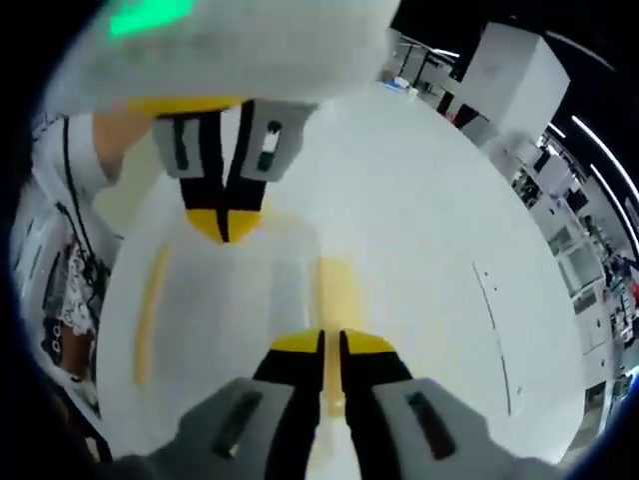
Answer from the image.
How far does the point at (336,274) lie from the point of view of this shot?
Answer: 234 mm.
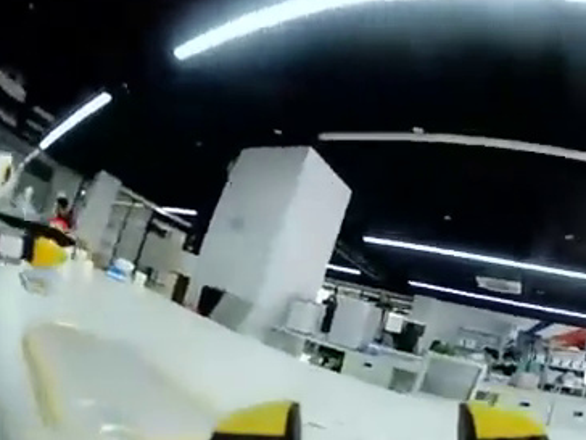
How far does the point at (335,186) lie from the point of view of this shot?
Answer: 4005 mm.
